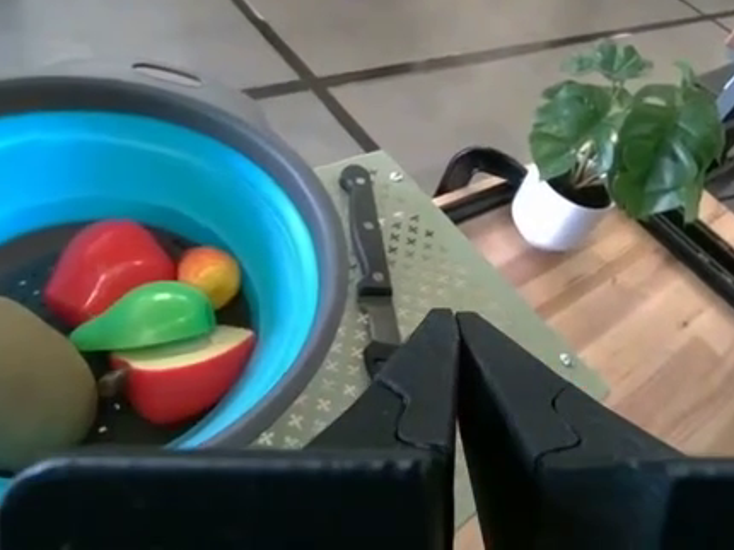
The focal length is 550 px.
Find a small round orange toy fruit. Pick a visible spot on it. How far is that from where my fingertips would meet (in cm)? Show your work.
Where the fingertips would meet: at (450, 343), depth ≈ 11.0 cm
Small round orange toy fruit: at (209, 269), depth ≈ 27.0 cm
Forward = object depth - fingertip depth = 27.0 - 11.0 = 16.0 cm
Right of the fingertips ≈ -10.3 cm
Down from the fingertips ≈ -0.8 cm
Total distance = √(forward² + right² + down²) = √(16.0² + (-10.3)² + (-0.8)²) = 19.0 cm
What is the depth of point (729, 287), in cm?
65.4
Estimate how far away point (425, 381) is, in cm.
7.4
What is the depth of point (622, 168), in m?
0.465
